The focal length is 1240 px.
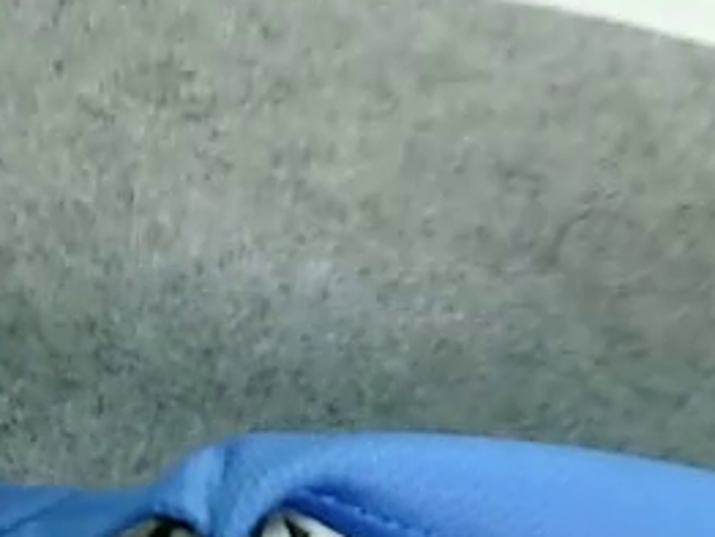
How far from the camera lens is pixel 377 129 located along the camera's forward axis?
36.9 centimetres

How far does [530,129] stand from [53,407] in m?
0.172

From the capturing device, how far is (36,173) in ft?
1.072

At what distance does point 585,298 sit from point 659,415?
0.040 metres

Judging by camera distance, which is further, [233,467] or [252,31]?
[252,31]

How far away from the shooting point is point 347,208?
355 mm

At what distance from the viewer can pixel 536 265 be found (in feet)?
1.213

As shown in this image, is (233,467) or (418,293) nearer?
(233,467)

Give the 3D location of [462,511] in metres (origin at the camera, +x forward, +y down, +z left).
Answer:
(0.153, 0.030, -0.013)

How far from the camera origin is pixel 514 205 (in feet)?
1.232

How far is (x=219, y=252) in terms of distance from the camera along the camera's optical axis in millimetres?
336

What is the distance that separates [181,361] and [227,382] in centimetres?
1.3

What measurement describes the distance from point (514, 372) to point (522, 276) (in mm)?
30

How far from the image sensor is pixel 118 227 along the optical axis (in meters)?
0.329

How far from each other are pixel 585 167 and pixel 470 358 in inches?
3.09

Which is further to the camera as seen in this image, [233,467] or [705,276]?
[705,276]

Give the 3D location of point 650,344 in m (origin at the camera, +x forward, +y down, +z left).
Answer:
(0.373, 0.023, -0.086)

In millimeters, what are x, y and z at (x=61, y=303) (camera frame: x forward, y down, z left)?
(315, 9, 76)

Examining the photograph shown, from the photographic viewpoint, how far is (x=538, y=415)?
35.1 cm

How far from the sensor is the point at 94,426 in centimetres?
30.5

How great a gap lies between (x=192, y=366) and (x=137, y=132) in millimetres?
69
